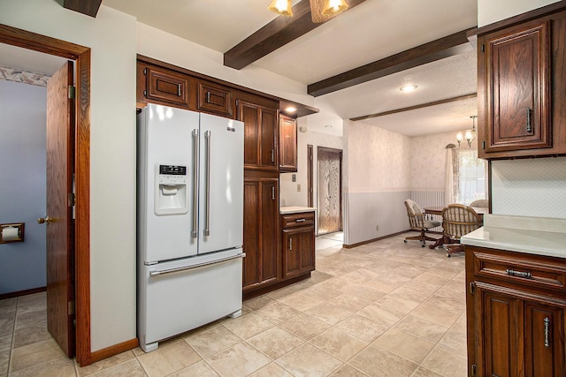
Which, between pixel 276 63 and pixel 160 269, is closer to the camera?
pixel 160 269

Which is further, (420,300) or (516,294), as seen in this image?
(420,300)

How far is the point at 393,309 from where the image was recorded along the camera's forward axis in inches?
107

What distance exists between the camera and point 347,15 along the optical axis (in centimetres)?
221

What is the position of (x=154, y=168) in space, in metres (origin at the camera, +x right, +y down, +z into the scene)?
(-0.93, -0.15, 2.02)

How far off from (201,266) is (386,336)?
1.58m

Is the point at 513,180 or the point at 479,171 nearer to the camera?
the point at 513,180

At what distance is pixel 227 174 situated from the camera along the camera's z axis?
2.44 m

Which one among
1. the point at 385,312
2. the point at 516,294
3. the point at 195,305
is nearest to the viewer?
the point at 516,294

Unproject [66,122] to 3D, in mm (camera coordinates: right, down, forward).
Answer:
(-1487, -456, 1925)

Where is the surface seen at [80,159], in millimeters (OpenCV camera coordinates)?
(-1359, -195, 1874)

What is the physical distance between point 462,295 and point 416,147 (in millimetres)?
5042

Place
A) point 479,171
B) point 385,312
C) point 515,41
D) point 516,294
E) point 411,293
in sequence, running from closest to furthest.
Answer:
point 516,294, point 515,41, point 385,312, point 411,293, point 479,171

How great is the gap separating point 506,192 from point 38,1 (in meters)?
3.37

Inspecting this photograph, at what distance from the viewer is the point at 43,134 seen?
318cm

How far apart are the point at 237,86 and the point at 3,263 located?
3103 mm

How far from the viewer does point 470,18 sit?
2275 millimetres

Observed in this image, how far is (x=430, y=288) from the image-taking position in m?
3.27

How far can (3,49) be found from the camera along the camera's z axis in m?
2.63

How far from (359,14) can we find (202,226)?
82.5 inches

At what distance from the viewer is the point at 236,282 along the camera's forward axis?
8.27 feet

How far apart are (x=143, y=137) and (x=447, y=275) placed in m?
3.93

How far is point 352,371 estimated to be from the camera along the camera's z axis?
180cm
